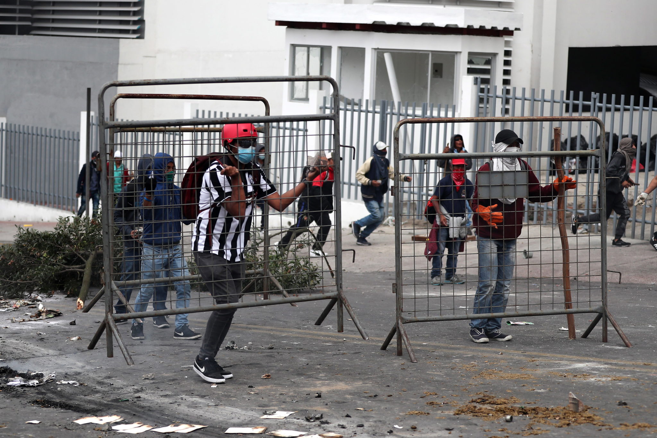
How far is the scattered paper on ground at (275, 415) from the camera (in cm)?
996.1
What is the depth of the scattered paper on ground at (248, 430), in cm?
941.4
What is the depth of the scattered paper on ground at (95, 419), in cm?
993.0
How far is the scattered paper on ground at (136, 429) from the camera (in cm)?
955.5
